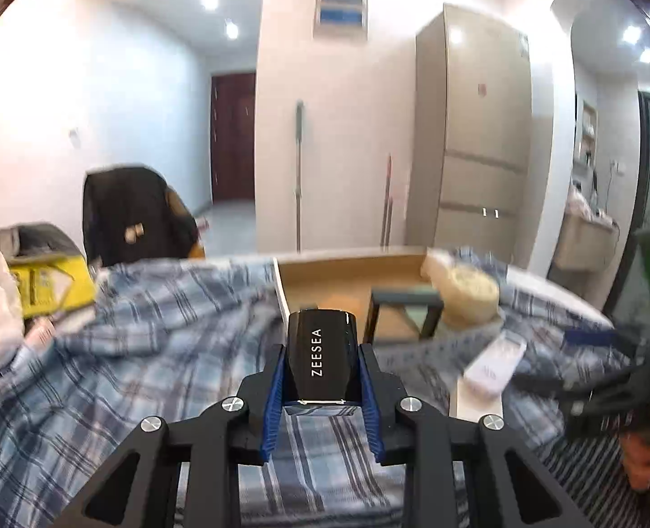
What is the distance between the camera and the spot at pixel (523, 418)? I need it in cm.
17.9
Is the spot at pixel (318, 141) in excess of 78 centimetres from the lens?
yes
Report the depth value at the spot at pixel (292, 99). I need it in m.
1.406
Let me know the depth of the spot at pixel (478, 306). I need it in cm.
24.9
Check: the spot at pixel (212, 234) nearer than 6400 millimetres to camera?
yes
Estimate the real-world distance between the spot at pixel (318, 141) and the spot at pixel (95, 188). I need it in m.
1.241
